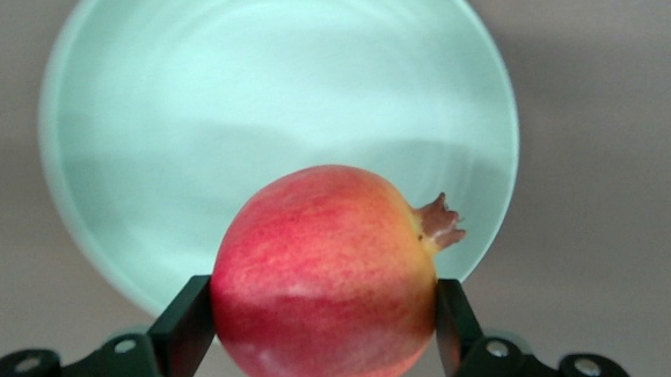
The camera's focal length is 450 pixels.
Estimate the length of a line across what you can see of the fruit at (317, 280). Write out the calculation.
True size ≈ 7.1 cm
Edges: (219, 249), (434, 319)
Size in pixels = √((434 − 219)² + (319 − 249)²) = 226 px
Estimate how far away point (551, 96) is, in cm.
23.7
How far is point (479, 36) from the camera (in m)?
0.204
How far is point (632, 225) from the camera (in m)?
0.263
